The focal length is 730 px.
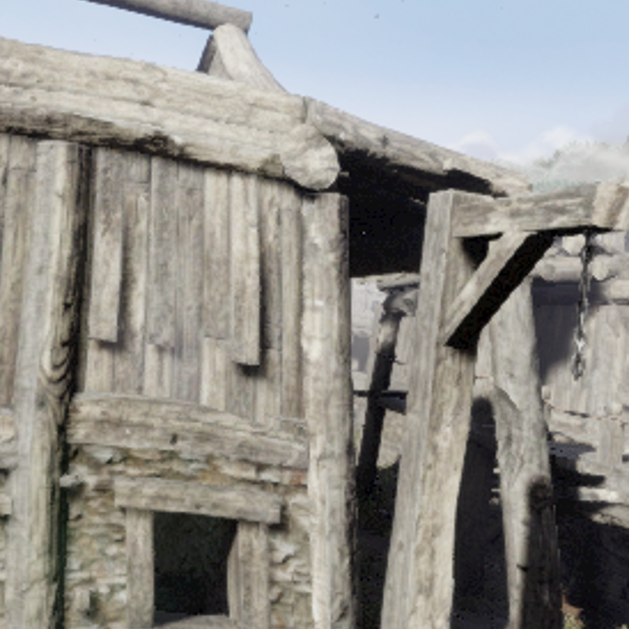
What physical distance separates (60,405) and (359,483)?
1230cm

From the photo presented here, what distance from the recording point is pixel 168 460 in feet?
20.1

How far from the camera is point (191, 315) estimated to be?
624 centimetres

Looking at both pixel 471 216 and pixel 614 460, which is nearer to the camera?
pixel 471 216

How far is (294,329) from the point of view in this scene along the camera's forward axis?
6.56 meters

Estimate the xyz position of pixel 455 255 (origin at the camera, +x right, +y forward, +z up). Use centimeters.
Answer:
(82, 447, 37)

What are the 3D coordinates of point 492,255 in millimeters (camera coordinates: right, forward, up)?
(934, 4050, 335)

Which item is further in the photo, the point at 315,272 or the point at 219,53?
the point at 219,53

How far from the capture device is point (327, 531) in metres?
6.48

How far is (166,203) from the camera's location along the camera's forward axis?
618 cm

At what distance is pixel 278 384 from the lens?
6480 mm

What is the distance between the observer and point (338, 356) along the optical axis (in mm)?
6563

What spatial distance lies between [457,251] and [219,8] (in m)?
8.10

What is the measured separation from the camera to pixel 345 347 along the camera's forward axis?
21.8ft

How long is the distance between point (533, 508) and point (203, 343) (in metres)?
3.42

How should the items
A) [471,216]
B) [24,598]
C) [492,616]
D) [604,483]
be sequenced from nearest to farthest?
[471,216] < [24,598] < [604,483] < [492,616]

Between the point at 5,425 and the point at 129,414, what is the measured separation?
96 cm

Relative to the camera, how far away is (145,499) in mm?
5944

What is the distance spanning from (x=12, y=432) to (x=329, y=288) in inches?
114

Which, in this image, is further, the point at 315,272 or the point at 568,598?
the point at 568,598

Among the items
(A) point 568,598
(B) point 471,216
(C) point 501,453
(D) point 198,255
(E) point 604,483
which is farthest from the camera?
(A) point 568,598

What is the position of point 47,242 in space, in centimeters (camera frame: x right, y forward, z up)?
(-217, 571, 59)

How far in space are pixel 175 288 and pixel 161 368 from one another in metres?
0.68
